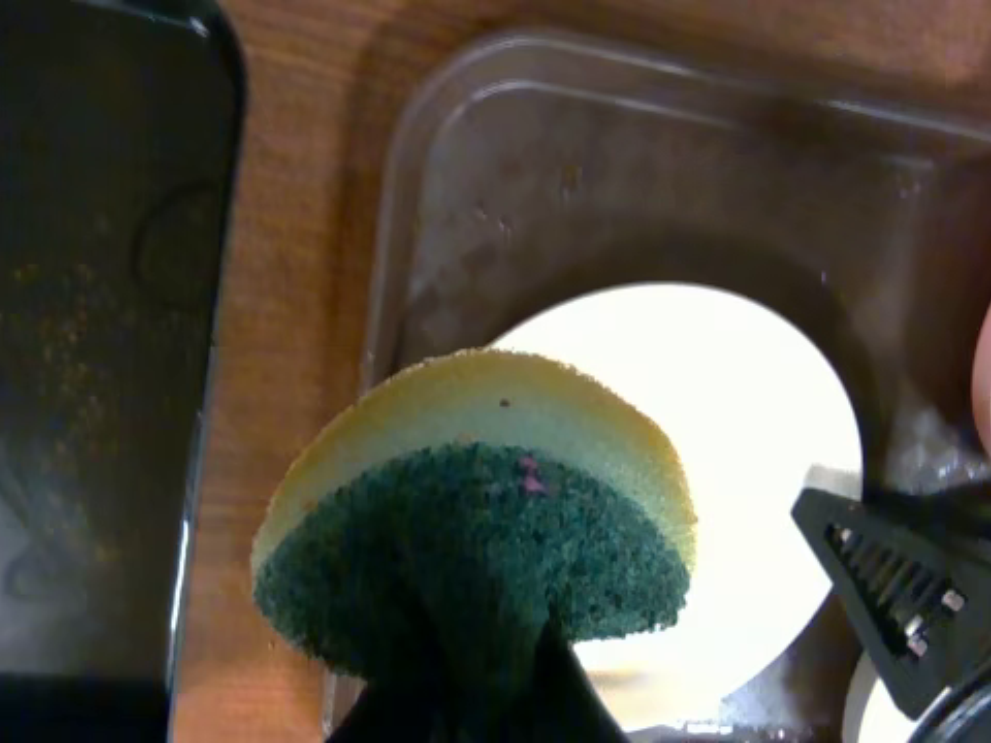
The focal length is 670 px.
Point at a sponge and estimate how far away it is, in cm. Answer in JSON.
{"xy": [480, 514], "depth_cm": 7.5}
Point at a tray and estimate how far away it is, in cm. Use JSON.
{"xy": [603, 166], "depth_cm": 23.1}
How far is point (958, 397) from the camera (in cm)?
28.6
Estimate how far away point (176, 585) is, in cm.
24.9
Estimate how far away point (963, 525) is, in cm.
30.6
